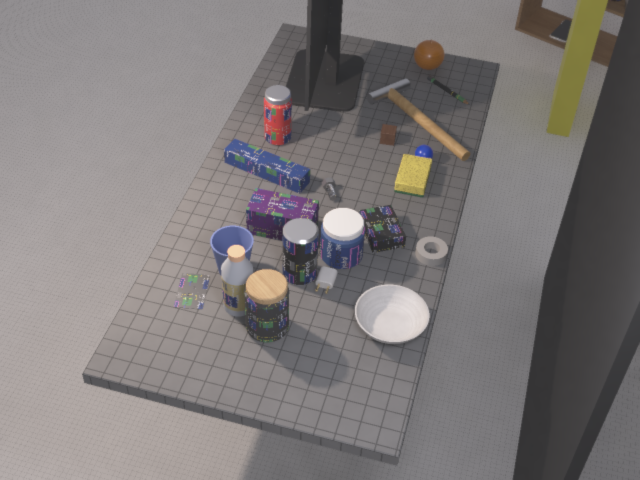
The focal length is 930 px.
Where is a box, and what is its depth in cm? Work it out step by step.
Location: (267, 166)
Endpoints: (225, 148), (308, 182)
Apparent size = √((308 − 225)² + (182 − 148)²) = 90 px
True size ≈ 19.4 cm
Depth = focal length × true size / apparent size = 930 × 19.4 / 90 = 200.5 cm
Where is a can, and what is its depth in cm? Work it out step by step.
Location: (300, 251)
Endpoints: (300, 218), (300, 284)
Apparent size = 284 − 218 = 66 px
True size ≈ 13.0 cm
Depth = focal length × true size / apparent size = 930 × 13.0 / 66 = 183.2 cm
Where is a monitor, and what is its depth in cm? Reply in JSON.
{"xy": [334, 73], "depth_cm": 218.3}
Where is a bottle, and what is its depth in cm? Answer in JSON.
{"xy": [235, 280], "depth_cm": 165.0}
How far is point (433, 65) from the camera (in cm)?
224.7
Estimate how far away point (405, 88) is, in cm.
220.2
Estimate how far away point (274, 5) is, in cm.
377.8
